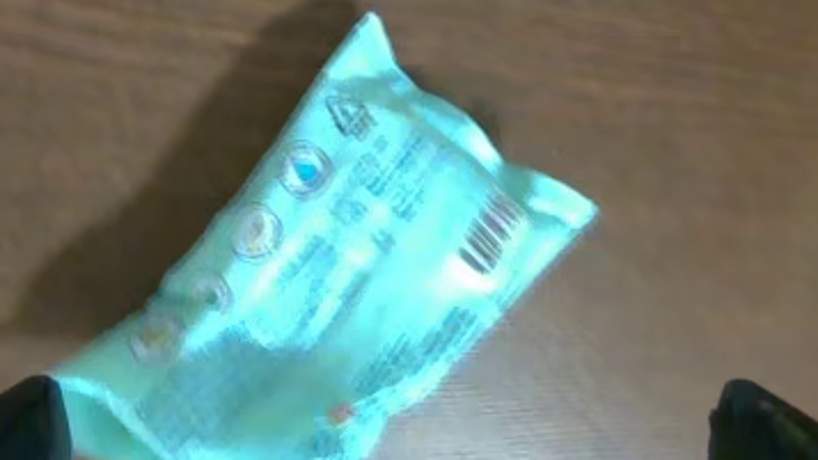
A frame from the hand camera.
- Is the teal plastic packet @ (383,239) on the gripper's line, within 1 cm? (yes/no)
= No.
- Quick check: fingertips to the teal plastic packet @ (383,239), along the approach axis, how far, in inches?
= 3.2
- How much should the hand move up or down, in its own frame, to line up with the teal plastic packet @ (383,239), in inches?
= down 0.9
